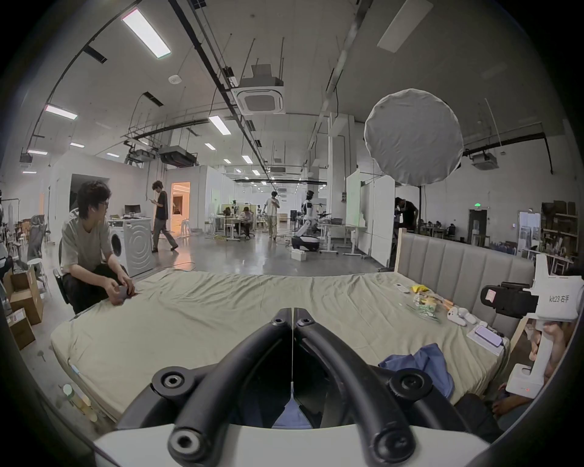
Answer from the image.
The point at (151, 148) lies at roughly 500.0 cm from the camera.
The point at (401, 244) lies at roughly 125.4 cm from the camera.
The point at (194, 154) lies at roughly 655.5 cm from the camera.
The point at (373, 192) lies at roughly 353.8 cm from the camera.
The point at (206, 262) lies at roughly 308.5 cm from the camera.
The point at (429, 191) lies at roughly 696.2 cm from the camera.
